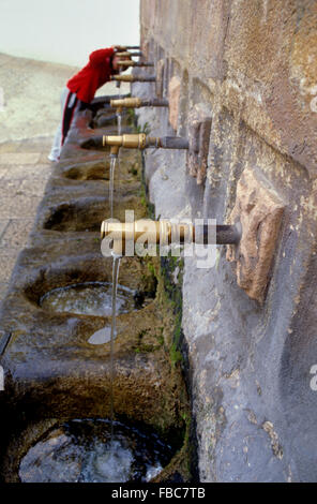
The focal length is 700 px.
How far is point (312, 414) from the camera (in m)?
1.377
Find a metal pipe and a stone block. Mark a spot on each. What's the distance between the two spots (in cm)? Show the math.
Metal pipe: pixel (168, 233), depth ≈ 153.2 cm
Stone block: pixel (255, 233), depth ≈ 146.2 cm
Gap across the image ≈ 18.0 cm
Depth gap = 153.2 - 146.2 = 7.0 cm
Distance = √(gap across the image² + depth gap²) = √(18.0² + 7.0²) = 19.3 cm
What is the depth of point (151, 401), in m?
1.892
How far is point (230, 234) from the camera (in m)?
1.553
